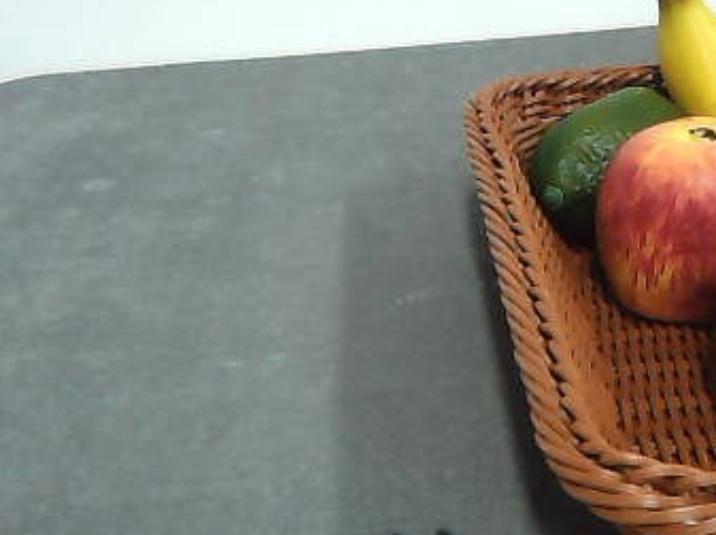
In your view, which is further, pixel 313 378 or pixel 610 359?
pixel 313 378

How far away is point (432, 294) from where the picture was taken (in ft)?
1.33

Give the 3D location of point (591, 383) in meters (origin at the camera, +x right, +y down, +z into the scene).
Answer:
(0.071, 0.035, 0.288)

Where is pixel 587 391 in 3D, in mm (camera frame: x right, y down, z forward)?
(63, 34, 259)

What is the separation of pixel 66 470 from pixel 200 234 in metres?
0.17

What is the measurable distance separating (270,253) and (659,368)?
0.20 metres

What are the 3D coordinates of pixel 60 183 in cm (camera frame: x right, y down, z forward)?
(-16.2, -4.5, 54.7)

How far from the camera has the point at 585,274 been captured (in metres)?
0.38

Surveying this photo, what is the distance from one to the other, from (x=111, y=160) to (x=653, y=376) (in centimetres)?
36.1

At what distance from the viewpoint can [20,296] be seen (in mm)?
435

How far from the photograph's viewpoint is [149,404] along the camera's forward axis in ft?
1.17

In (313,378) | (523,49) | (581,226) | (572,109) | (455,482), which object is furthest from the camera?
(523,49)

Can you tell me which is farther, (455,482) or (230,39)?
(230,39)

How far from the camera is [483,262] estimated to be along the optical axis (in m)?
0.42

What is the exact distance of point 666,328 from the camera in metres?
0.34

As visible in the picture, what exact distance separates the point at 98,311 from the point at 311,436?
0.442 ft

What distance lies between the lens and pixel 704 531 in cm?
20.0

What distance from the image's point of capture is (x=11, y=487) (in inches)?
12.63

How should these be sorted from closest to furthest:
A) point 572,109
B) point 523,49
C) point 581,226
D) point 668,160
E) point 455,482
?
point 455,482 < point 668,160 < point 581,226 < point 572,109 < point 523,49

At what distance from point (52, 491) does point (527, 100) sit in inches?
10.27

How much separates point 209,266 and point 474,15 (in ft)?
1.17

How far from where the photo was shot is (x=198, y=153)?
0.57 metres
